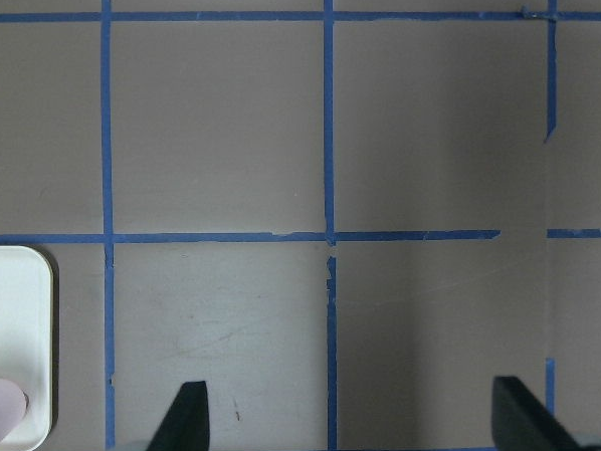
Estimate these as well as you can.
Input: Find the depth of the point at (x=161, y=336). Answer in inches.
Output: 20.1 inches
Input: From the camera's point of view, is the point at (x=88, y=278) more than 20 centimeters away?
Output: Yes
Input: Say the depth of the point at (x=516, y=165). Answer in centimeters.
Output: 50.5 centimeters
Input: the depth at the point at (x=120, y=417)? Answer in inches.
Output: 20.2 inches
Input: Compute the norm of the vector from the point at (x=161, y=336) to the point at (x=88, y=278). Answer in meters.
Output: 0.100 meters
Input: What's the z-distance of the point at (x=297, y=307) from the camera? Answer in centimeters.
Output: 50.9 centimeters
